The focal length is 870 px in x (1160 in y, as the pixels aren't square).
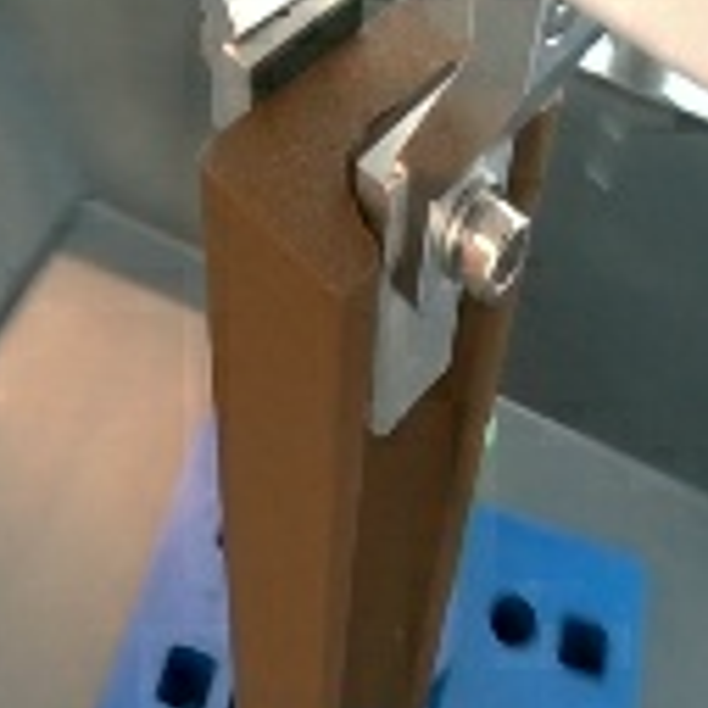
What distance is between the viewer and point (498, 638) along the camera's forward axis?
1.389ft

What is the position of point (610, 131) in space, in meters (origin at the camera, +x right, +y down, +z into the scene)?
(0.127, -0.082, 0.453)

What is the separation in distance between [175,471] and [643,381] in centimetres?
26.6

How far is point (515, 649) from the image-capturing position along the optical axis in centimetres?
39.8

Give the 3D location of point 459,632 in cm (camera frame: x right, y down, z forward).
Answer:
(4.9, 9.8, 40.1)

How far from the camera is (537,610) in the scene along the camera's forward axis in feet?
1.337

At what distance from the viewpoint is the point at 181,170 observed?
21.93 inches

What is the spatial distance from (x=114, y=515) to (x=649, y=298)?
303mm

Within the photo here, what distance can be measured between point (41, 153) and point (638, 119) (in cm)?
36.5

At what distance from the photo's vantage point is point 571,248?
0.483m

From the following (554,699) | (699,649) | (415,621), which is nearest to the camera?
(415,621)

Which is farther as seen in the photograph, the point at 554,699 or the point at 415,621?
the point at 554,699

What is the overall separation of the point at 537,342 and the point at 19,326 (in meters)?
0.314

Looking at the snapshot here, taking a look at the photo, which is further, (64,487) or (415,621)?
(64,487)

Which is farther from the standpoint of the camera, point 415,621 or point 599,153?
point 599,153

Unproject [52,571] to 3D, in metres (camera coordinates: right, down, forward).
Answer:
(-0.162, 0.088, 0.453)

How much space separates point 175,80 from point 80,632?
253 mm

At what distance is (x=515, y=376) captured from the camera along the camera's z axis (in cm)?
52.6

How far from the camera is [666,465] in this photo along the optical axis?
0.510 metres

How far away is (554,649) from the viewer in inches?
15.71

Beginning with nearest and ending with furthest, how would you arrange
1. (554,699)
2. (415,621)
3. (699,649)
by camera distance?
(415,621) → (554,699) → (699,649)

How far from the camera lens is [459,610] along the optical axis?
0.405 meters

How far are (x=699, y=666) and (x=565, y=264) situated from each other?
0.175 metres
